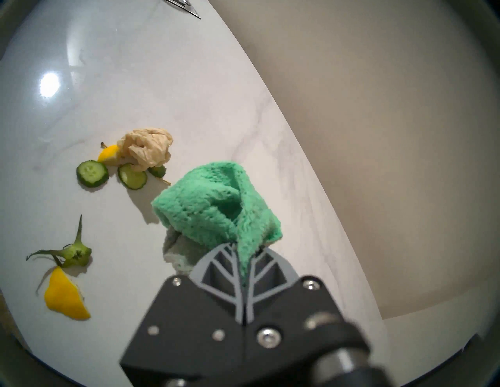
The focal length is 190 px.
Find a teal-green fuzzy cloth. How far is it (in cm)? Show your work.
Pixel: (211, 205)
Edges: (197, 243), (249, 178)
Size in pixels = sqrt((249 - 197)**2 + (243 - 178)**2) = 83 px
True size ~ 4.8 cm
Distance from the camera = focal length * true size / size in pixels = 190 * 4.8 / 83 = 11.0 cm
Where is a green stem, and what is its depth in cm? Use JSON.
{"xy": [72, 254], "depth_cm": 11.6}
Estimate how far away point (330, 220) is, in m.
0.649
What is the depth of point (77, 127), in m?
0.162
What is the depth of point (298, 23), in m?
0.759
